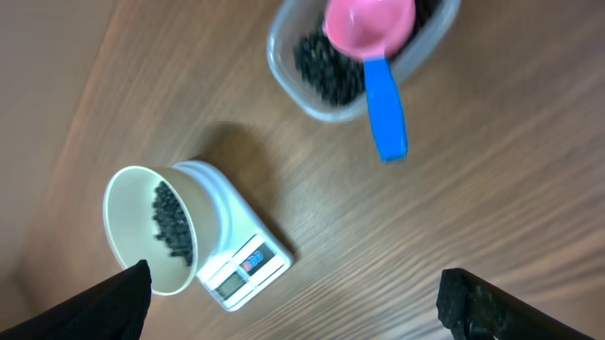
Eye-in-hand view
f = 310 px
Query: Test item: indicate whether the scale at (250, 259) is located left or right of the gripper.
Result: left
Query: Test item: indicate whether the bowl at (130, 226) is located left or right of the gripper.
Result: left
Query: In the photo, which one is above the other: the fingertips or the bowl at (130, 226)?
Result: the bowl at (130, 226)
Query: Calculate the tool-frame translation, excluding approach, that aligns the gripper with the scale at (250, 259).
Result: 0.068 meters left, 0.214 meters down
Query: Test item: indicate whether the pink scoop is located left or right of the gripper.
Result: right
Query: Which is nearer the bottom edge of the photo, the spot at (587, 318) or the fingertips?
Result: the spot at (587, 318)
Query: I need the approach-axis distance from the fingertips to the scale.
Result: 0.258 meters
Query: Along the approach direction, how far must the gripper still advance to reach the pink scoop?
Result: 0.211 meters
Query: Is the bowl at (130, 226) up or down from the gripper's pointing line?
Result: down
